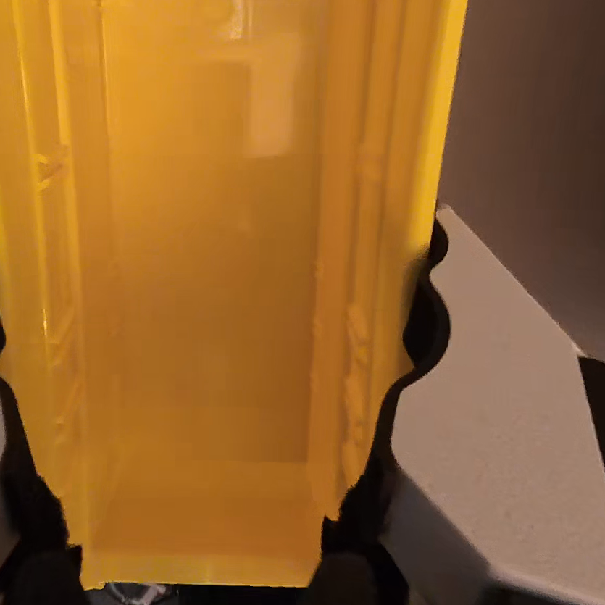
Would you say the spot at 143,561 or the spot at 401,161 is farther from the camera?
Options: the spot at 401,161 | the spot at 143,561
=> the spot at 143,561
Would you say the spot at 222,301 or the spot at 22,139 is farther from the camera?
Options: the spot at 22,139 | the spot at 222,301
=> the spot at 222,301
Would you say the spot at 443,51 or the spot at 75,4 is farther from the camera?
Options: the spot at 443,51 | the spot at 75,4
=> the spot at 75,4
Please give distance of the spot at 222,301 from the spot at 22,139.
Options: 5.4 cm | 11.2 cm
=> 11.2 cm
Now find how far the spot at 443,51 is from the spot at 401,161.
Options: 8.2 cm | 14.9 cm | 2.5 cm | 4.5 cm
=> 2.5 cm
